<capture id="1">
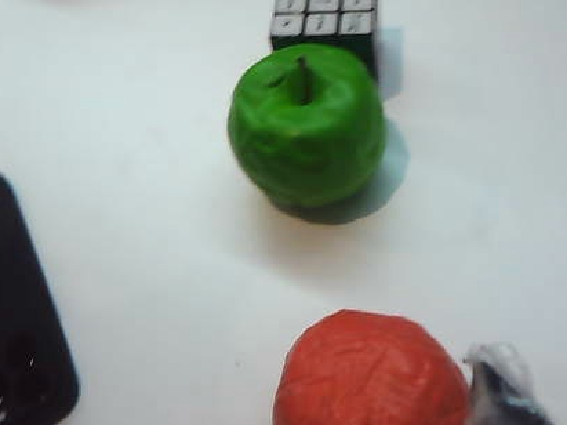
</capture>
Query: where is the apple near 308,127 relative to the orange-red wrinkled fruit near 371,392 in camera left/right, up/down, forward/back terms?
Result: 1.8 cm left, then 8.5 cm up, then 7.8 cm forward
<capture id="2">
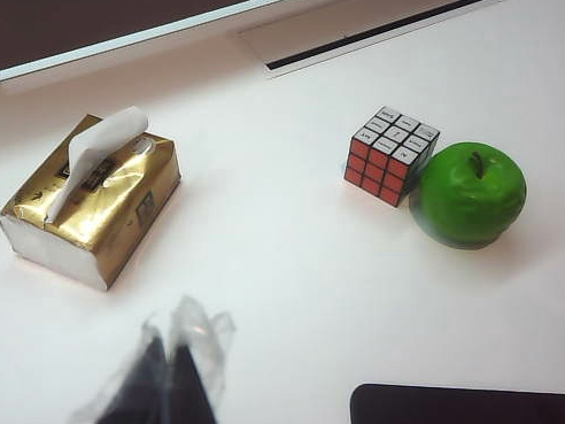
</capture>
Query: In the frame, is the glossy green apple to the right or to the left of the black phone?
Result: Right
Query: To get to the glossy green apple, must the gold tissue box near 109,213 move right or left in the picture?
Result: Right
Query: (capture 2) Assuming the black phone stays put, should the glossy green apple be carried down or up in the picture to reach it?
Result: Down
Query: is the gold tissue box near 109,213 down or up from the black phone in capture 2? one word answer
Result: Up
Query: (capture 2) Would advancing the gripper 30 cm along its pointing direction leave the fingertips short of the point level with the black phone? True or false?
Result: False
